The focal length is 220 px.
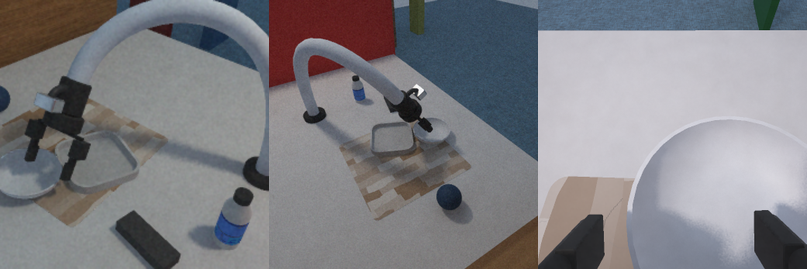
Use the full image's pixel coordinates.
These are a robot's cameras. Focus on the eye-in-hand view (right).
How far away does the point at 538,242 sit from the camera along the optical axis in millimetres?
162

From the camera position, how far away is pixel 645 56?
0.839 ft

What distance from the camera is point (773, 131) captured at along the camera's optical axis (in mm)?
158

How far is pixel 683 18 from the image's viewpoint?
1430mm

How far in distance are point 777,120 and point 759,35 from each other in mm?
122

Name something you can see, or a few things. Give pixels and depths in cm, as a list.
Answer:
- bowl (718, 202): 16.4 cm

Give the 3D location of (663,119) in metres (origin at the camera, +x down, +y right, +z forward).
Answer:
(-0.014, -0.008, 0.210)

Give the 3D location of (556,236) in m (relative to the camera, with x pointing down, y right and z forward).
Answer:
(0.073, -0.084, 0.163)

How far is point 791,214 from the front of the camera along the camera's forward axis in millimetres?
154

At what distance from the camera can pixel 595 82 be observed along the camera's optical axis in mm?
239

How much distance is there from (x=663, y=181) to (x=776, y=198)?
83 millimetres

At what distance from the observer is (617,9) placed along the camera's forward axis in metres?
1.522

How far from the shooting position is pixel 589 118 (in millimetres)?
215
